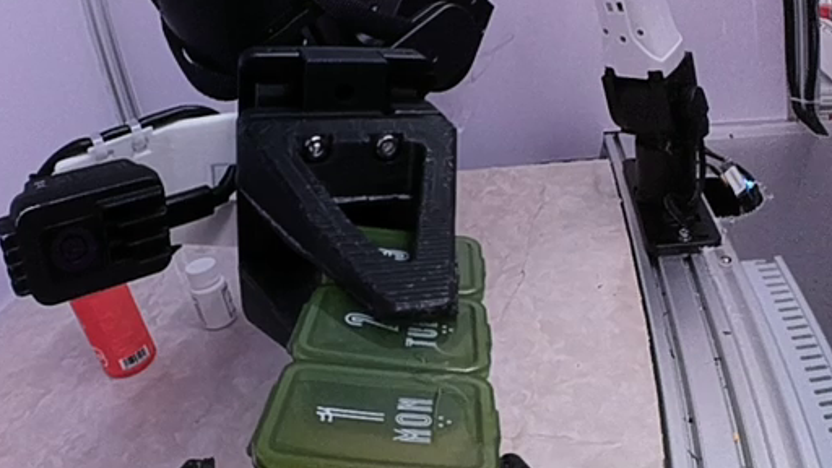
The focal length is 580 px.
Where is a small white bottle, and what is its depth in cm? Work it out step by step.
Position in the image: (210, 294)
Edge pixels: (197, 258), (223, 327)
Size in pixels = √((223 − 197)² + (327 − 258)²) = 74 px
True size ≈ 6.6 cm
Depth = focal length × true size ÷ size in pixels = 580 × 6.6 ÷ 74 = 51.7 cm
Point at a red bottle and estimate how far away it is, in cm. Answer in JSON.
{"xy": [109, 319], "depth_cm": 44.4}
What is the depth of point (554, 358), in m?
0.369
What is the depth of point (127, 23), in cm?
86.8
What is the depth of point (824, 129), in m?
0.554
